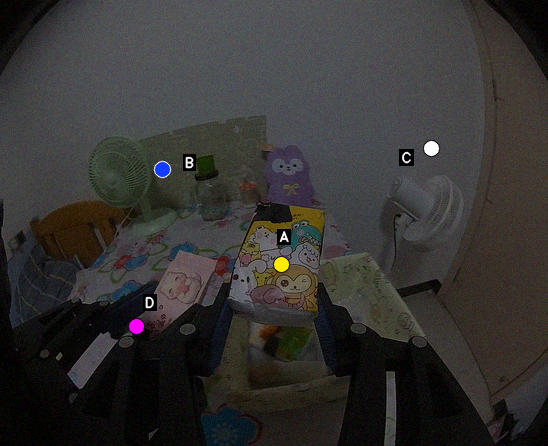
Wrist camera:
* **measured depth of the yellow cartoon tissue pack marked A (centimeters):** 11
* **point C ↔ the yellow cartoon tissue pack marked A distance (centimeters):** 91
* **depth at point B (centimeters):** 65
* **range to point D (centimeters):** 12
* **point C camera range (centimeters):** 63
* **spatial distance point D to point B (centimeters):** 67
